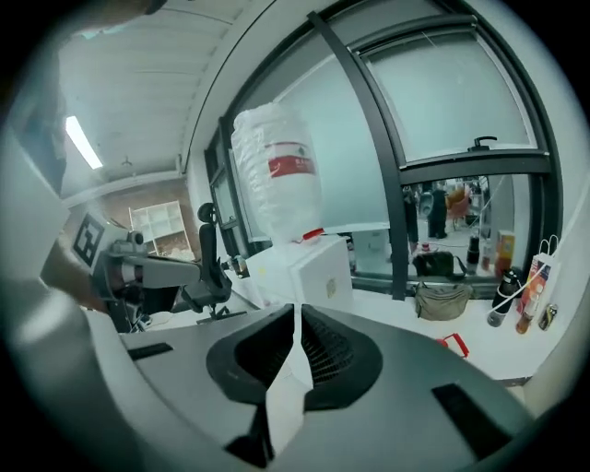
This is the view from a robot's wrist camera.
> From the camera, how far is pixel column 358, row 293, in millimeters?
The camera is 846 mm from pixel column 358, row 293.
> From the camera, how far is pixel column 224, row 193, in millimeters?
The camera is 2063 mm from pixel column 224, row 193.
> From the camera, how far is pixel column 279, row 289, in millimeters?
The camera is 404 mm from pixel column 279, row 289.
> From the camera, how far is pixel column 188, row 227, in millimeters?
The camera is 2738 mm from pixel column 188, row 227.
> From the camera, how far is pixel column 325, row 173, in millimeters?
The camera is 876 mm from pixel column 325, row 173.
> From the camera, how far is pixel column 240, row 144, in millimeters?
The camera is 378 mm from pixel column 240, row 144.
